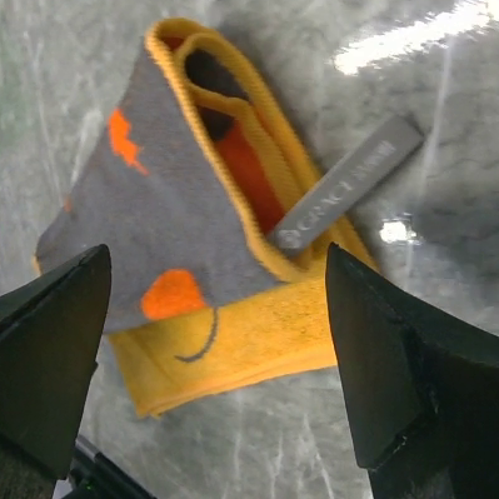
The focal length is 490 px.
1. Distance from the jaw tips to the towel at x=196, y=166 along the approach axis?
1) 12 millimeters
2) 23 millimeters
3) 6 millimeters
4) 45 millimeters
4
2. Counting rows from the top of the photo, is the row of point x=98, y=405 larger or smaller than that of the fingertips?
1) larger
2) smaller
1
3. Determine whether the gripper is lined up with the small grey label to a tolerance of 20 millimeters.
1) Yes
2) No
2
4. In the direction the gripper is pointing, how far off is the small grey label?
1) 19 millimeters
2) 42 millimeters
1
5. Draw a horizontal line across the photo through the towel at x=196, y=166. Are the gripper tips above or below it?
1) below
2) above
1
